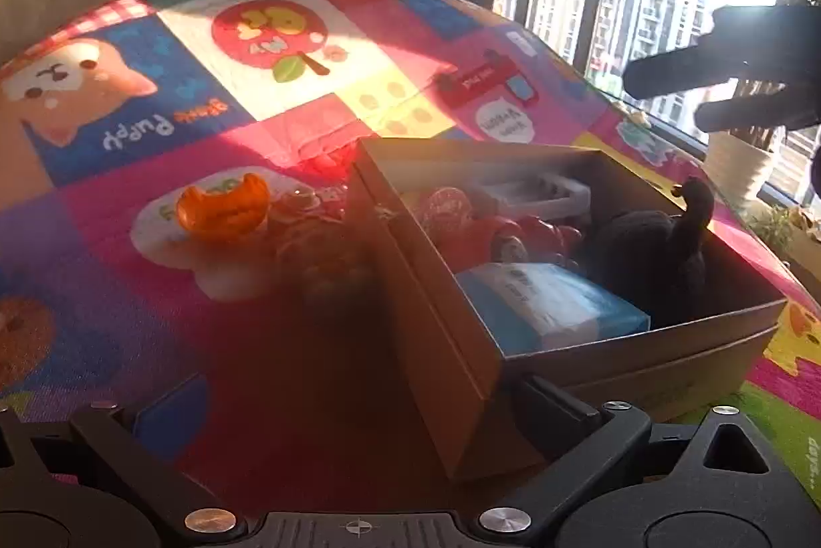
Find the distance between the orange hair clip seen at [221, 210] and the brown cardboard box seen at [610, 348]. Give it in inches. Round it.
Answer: 9 inches.
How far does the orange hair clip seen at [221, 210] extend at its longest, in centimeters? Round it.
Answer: 6 centimeters.
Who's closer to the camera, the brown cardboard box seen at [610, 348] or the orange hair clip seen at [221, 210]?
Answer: The brown cardboard box.
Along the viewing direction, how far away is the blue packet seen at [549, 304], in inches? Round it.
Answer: 8 inches.
